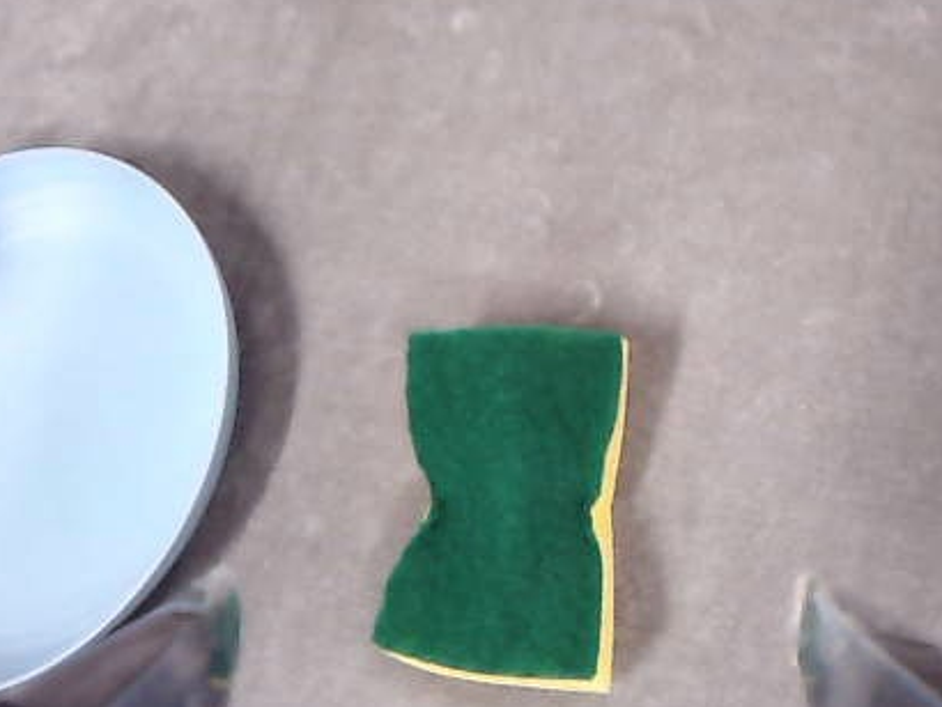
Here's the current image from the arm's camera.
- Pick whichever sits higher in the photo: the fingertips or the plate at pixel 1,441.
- the plate at pixel 1,441
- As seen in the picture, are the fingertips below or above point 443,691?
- above
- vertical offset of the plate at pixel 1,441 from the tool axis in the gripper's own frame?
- 0.082m down
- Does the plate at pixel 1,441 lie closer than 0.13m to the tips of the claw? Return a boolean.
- false
